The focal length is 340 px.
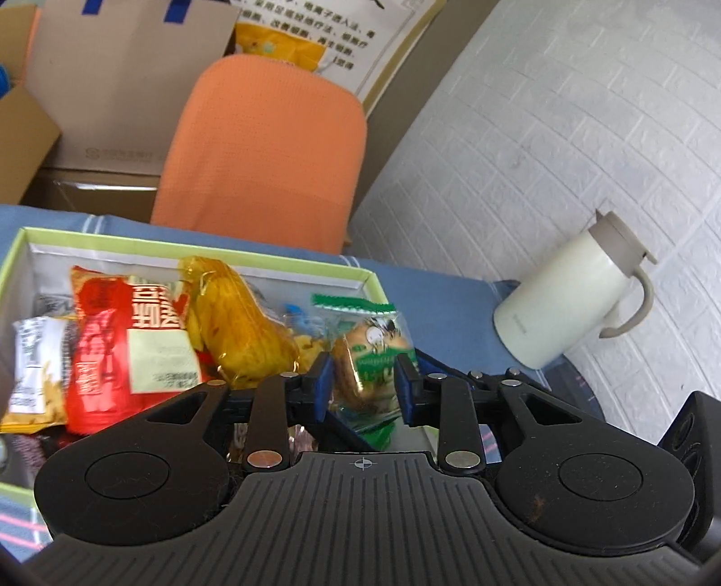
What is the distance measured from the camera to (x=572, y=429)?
0.207ft

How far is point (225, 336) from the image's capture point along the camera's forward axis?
0.558 feet

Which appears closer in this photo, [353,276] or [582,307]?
[353,276]

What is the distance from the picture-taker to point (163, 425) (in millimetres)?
65

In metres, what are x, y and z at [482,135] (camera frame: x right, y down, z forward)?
(0.281, -0.356, 0.733)

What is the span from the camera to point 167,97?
1.599 feet

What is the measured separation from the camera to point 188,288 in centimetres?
18.3

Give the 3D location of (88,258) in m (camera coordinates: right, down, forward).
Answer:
(-0.187, -0.016, 0.168)

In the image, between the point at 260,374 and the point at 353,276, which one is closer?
the point at 260,374

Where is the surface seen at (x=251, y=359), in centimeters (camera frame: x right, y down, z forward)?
(-6.2, 4.2, 17.0)

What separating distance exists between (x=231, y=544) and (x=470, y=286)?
566mm

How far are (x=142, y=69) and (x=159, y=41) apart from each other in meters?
0.062

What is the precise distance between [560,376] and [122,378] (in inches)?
22.25

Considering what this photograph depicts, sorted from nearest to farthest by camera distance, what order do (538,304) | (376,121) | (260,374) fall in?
(260,374), (538,304), (376,121)

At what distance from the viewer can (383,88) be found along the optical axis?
0.867 m

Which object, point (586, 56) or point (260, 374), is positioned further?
point (586, 56)

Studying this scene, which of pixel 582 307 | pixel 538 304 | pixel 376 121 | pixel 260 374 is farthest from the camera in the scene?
pixel 376 121

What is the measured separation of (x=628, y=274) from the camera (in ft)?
1.219

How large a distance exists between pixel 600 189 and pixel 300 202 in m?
0.567

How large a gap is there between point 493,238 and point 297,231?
1.358ft

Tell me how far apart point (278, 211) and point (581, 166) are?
59.0 cm

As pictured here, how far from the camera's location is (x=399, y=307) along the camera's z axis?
42.2cm

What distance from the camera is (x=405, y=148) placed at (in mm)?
982
